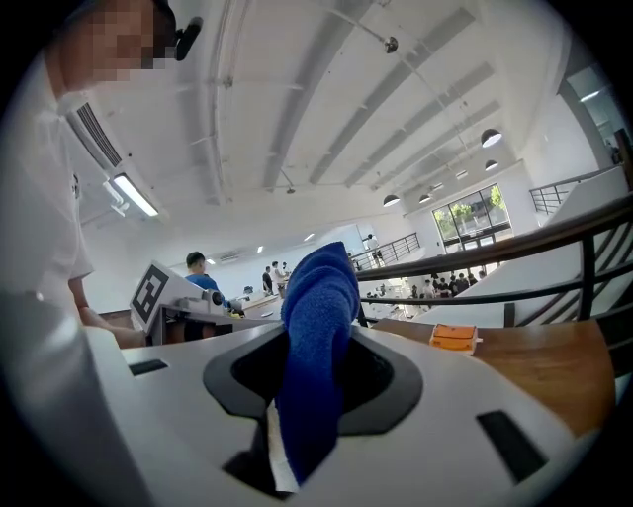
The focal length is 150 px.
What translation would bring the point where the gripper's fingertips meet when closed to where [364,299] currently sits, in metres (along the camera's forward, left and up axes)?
(1.046, -0.397, -0.331)

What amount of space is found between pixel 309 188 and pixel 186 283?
512.1 centimetres

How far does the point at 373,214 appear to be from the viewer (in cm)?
593.3

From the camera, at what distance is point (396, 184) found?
602.6 cm

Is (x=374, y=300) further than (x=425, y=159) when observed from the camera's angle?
No

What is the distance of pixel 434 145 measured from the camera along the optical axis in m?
3.356

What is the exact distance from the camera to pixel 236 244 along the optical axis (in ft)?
11.969

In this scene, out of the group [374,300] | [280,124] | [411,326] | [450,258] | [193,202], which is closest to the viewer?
[450,258]

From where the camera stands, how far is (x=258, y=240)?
391.1 cm

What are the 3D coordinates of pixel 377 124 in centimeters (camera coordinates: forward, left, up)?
(276.3, -144.3, 303.2)

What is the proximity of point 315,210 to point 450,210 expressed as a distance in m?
6.274

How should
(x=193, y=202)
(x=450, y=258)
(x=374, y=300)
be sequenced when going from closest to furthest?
(x=450, y=258) < (x=374, y=300) < (x=193, y=202)

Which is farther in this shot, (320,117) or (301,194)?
(301,194)

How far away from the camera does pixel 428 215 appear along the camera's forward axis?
247.04 inches

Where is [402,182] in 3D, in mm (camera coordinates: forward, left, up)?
(5939, -3911, 3174)

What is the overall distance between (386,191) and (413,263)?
7.028m

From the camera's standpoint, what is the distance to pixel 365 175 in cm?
481.6

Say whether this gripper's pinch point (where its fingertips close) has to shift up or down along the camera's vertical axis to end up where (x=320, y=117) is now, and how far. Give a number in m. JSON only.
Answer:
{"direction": "up", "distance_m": 2.695}

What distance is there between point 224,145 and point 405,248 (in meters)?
7.786

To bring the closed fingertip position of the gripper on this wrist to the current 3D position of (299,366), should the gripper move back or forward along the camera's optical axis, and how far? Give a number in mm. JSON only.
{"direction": "back", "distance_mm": 37}

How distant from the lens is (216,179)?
8.242 feet

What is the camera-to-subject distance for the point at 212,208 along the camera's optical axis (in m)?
3.419

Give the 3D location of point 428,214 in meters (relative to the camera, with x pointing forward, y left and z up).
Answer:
(6.268, -5.548, 1.867)

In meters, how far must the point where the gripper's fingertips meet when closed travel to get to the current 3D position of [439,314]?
2.626

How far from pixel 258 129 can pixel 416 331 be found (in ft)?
10.882

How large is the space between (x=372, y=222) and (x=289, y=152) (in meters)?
4.324

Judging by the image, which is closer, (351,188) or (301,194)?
(301,194)
